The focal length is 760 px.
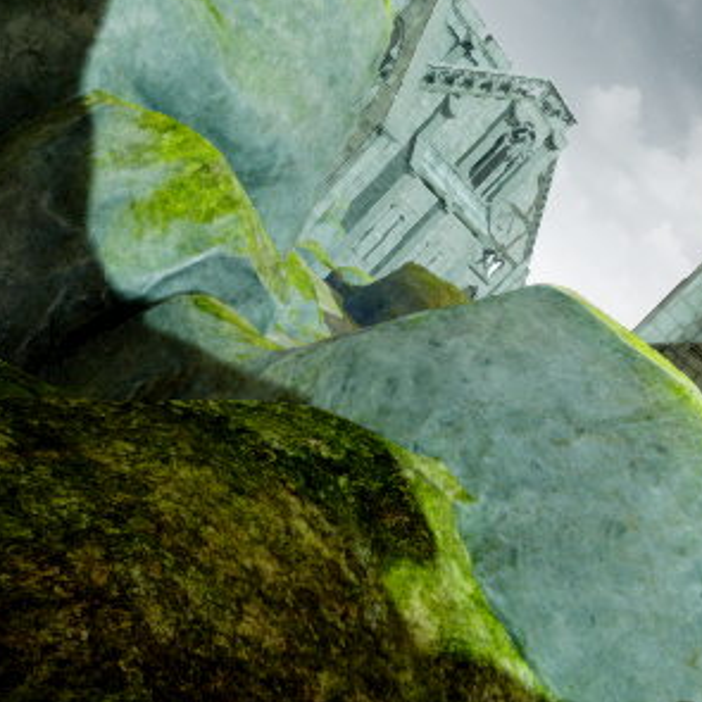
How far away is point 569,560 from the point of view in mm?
2065

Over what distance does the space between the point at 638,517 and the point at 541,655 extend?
1.55 ft

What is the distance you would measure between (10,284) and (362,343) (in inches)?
56.2

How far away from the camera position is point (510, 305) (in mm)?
2627

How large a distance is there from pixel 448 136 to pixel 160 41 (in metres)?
36.4

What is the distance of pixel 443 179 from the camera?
38582mm

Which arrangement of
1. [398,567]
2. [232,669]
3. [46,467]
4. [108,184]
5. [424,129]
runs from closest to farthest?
[232,669], [46,467], [398,567], [108,184], [424,129]

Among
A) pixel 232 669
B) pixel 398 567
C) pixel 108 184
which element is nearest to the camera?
pixel 232 669

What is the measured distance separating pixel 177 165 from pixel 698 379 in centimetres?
1199

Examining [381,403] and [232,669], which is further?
[381,403]

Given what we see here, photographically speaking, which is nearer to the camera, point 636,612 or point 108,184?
point 636,612

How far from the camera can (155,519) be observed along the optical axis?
124 cm

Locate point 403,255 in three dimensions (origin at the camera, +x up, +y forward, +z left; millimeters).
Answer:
(4867, 39552, -2877)

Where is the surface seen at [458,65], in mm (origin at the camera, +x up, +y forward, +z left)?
(13444, 36224, -5221)

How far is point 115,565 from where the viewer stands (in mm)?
1100

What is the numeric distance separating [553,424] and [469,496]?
340mm

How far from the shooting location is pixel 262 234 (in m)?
3.68

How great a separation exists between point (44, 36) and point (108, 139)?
1.74 feet

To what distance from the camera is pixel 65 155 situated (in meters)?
3.24

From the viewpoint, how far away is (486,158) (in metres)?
43.1

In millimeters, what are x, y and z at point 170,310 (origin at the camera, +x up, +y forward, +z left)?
(159, 3228, 724)

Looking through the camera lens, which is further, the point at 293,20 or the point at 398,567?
the point at 293,20

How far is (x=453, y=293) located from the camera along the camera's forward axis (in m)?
28.4
